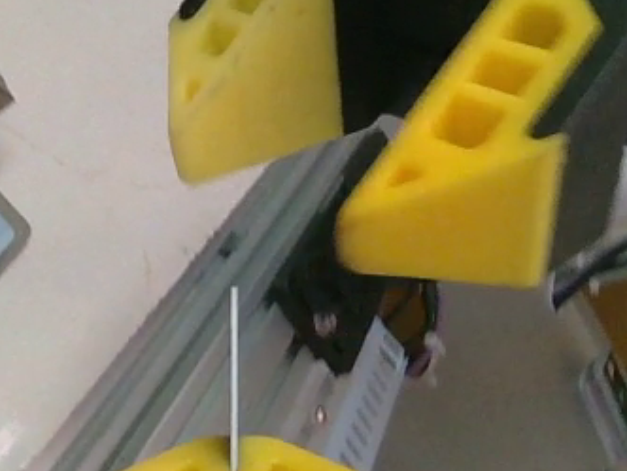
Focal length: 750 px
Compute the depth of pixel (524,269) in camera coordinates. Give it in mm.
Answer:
138 millimetres
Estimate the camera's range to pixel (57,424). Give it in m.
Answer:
0.271 metres
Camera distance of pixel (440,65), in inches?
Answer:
7.7 inches
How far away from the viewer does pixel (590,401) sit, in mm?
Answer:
744 millimetres
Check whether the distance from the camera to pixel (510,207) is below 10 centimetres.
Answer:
no
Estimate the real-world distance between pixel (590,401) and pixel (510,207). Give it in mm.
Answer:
676 millimetres
